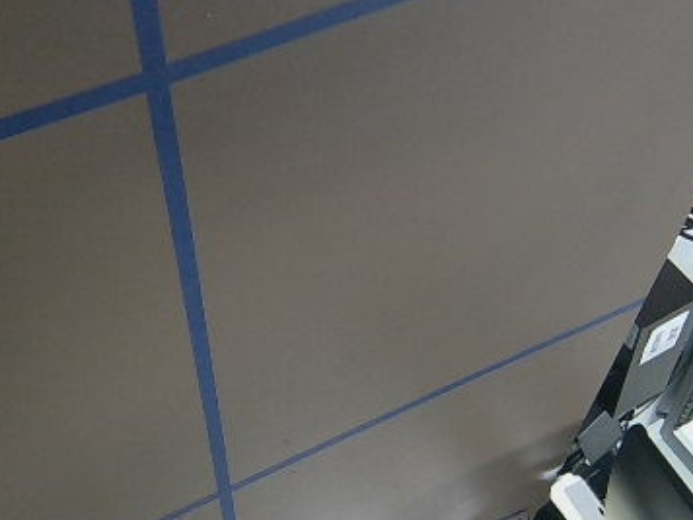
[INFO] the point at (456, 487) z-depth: 94 centimetres
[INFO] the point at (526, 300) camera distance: 69 centimetres
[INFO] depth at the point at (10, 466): 51 centimetres
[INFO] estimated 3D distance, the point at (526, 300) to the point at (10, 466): 39 centimetres
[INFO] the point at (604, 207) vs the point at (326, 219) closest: the point at (326, 219)
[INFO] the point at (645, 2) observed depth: 49 centimetres
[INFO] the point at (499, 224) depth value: 59 centimetres
